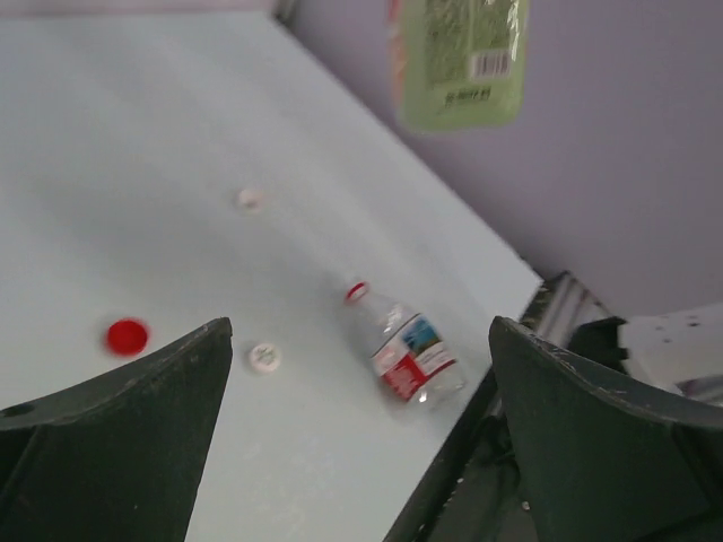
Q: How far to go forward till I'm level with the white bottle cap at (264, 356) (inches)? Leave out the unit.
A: 5.2
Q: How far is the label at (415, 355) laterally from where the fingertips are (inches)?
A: right: 2.1
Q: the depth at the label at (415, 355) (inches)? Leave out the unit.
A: 18.0
